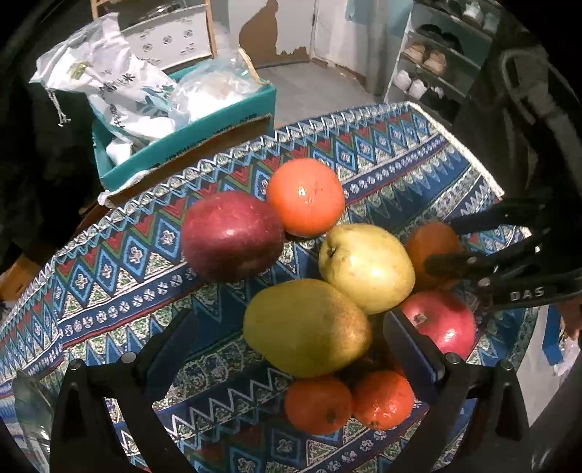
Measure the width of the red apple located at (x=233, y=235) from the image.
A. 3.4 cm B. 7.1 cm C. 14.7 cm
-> B
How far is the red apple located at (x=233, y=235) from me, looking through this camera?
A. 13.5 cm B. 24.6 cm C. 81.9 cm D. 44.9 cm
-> A
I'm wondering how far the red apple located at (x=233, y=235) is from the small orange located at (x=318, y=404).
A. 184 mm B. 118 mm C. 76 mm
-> B
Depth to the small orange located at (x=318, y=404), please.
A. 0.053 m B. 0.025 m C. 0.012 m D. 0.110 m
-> D
